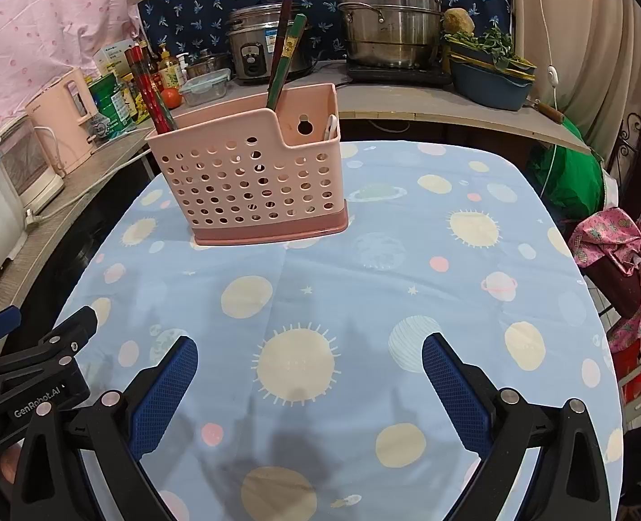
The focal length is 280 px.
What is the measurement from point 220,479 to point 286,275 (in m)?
0.194

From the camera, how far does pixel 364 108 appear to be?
476mm

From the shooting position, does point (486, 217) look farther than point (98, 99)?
No

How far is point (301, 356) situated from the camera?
0.700ft

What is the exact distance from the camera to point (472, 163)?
378 mm

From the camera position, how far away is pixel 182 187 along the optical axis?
25.8 cm

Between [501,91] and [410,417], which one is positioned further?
[501,91]

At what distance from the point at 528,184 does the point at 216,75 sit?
81.6cm

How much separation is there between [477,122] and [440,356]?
54.2 cm

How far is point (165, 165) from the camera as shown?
9.34 inches

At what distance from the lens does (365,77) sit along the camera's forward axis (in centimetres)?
58.8

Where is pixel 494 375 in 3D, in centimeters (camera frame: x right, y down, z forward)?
(13.9, 9.1, 17.6)

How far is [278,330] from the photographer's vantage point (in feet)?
0.757

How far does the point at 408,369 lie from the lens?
0.194 metres

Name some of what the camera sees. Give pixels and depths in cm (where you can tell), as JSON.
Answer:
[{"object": "green bag", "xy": [570, 179]}, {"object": "white spoon handle", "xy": [330, 127], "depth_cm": 24.6}]

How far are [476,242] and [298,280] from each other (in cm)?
19.2

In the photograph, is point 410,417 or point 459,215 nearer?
point 410,417

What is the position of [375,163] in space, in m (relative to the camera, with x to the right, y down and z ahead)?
(0.081, -0.141, 0.388)
